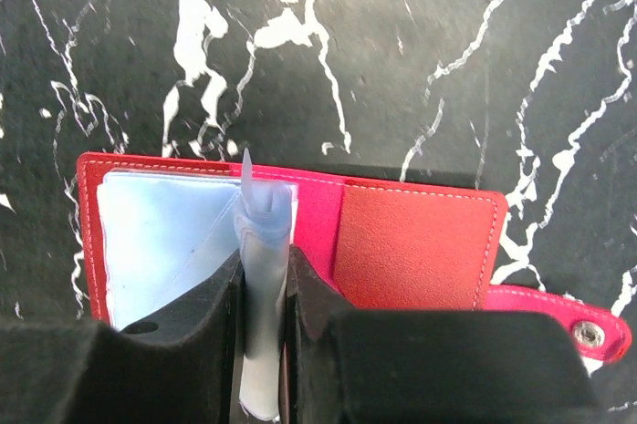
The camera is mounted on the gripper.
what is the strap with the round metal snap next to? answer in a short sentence the strap is next to the right end of the open red wallet-like case.
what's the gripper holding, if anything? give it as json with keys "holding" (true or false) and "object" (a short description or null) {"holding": true, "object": "pinched, folded pale blue thin sheet"}
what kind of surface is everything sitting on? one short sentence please it's a dark, marble-look surface with white veins running through it.
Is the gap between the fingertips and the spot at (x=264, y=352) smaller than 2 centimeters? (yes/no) no
